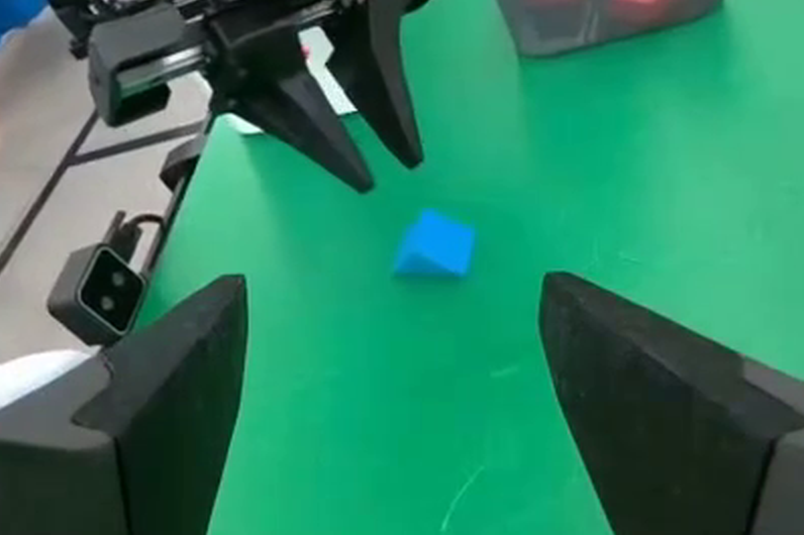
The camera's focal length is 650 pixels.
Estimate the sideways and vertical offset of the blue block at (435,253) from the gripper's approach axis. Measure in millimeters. 40 millimeters to the right, then 83 millimeters down
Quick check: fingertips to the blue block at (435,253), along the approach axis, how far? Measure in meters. 0.184 meters
